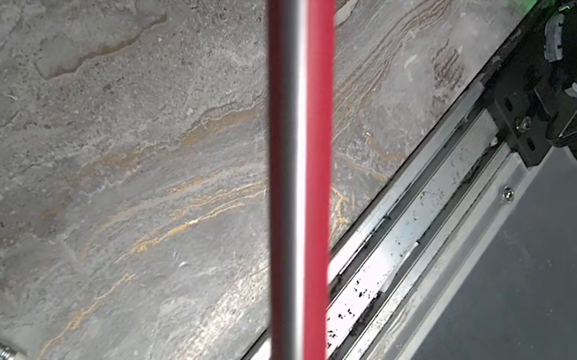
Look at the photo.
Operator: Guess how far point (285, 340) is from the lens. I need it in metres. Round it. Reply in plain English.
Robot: The photo places point (285, 340) at a depth of 0.06 m.
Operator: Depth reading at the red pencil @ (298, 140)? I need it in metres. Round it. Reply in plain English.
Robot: Along the camera's viewing axis, the red pencil @ (298, 140) is 0.06 m out.
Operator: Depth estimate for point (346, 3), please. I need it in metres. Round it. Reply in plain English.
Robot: The photo places point (346, 3) at a depth of 0.32 m.
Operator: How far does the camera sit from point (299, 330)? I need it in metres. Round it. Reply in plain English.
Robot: From the lens, point (299, 330) is about 0.06 m away.
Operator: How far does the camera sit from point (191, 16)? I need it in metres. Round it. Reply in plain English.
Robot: From the viewpoint of this photo, point (191, 16) is 0.27 m away.
